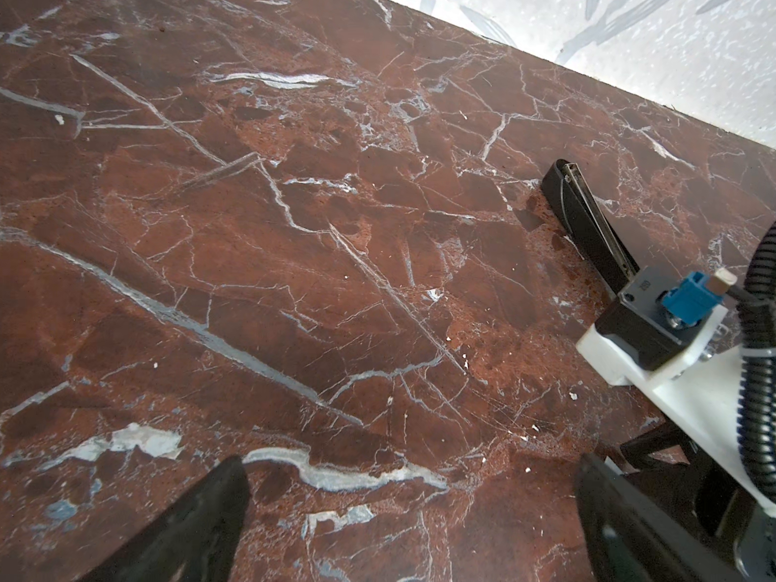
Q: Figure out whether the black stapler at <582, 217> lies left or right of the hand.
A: The answer is right.
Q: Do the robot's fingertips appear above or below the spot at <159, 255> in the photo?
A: In the photo, the robot's fingertips are below the spot at <159, 255>.
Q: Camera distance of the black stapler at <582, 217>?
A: 29.4 centimetres or so.
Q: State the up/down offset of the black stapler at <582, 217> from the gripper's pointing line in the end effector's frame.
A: Estimate: 0.6 centimetres up.
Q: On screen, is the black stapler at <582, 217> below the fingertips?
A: No.
